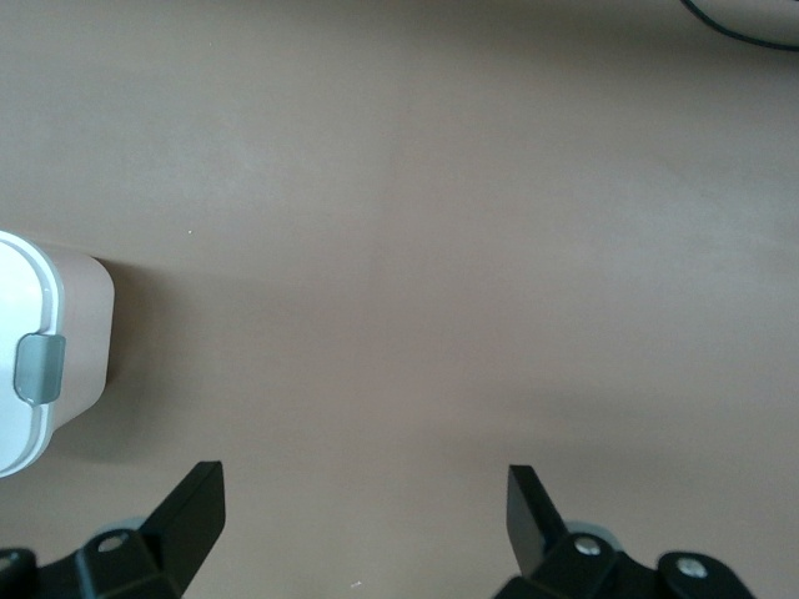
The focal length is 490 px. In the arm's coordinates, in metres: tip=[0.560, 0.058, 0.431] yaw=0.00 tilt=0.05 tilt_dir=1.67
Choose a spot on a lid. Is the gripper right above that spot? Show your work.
Lid: at (31, 343)
Spot straight below the gripper: (392, 325)
Offset right in the image ≈ -0.328 m
Offset up in the image ≈ 0.007 m (measured in the arm's xy plane; from this camera angle, the point appears below the landing spot)
Image right, in the arm's axes = (cos(yaw), sin(yaw)) = (cos(0.00), sin(0.00)) = (1.000, 0.000)
Image up, in the arm's axes = (-sin(yaw), cos(yaw)) = (0.000, 1.000)
Move = offset right × image right + offset up × image up = -0.328 × (1.000, 0.000) + 0.007 × (0.000, 1.000) = (-0.328, 0.007) m
Target = tip + move = (0.560, 0.058) + (-0.328, 0.007) = (0.232, 0.065) m
Distance to move = √((-0.328)² + 0.007²) = 0.328 m
Lined up (within 0.02 m)? 0.328 ≥ 0.02, so no
